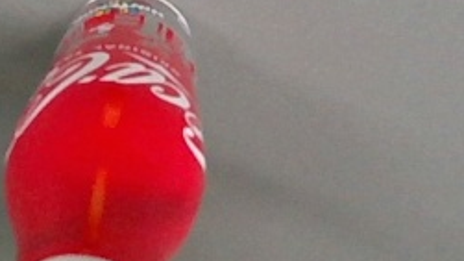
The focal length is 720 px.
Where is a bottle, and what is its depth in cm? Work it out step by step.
Pixel: (104, 174)
Edges: (8, 201), (179, 248)
Size in the image = √((179 − 8)² + (248 − 201)²) = 177 px
True size ≈ 4.0 cm
Depth = focal length × true size / size in the image = 720 × 4.0 / 177 = 16.3 cm
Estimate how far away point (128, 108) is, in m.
0.168
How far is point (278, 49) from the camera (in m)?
0.286
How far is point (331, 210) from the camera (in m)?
0.310
